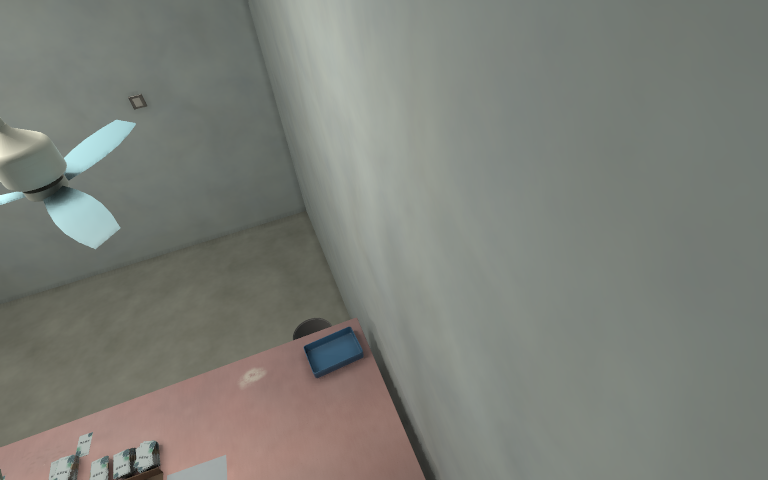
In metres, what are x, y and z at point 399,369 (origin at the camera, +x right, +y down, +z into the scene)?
(0.054, 0.452, 1.527)

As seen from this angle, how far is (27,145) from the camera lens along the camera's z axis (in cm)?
72.4

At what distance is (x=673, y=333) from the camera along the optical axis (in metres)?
0.29

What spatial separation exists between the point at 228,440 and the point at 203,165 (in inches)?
88.20

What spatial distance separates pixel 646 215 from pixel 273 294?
3.08 meters

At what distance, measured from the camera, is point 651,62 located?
0.24 meters

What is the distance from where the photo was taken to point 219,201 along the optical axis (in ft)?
11.52

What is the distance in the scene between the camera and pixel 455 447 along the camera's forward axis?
105.2 centimetres

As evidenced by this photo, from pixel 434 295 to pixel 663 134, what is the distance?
1.916 feet

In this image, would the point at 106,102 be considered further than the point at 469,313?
Yes

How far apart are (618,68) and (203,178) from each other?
11.335 ft

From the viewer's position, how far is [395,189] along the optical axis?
83.1 cm

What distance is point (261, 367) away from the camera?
185.4 cm

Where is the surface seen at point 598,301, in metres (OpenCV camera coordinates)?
(0.173, 0.050, 0.353)

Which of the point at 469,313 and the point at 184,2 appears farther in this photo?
the point at 184,2

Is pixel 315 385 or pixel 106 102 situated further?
pixel 106 102

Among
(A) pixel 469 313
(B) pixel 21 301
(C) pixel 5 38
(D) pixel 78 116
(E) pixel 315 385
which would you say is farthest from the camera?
(B) pixel 21 301

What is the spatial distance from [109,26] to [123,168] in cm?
93.9

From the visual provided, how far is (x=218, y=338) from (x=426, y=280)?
8.148 ft

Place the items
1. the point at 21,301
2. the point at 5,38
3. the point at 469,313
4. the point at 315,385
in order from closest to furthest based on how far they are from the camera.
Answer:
the point at 469,313 → the point at 315,385 → the point at 5,38 → the point at 21,301

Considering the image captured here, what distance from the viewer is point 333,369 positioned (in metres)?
1.79

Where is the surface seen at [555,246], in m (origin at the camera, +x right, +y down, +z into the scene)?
(0.151, 0.006, 0.386)

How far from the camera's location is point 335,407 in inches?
66.51
